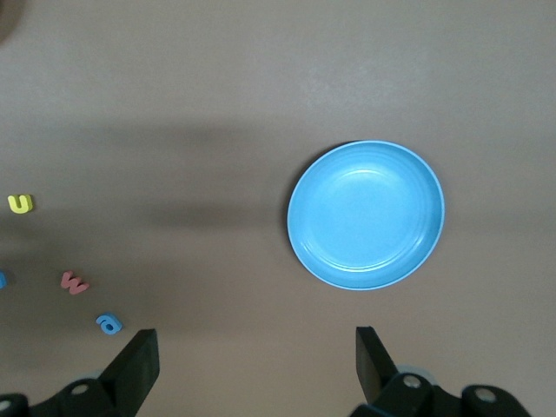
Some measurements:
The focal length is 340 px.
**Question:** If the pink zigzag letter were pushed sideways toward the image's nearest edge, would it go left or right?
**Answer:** Left.

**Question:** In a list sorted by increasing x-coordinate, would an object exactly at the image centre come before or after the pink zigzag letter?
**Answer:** After.

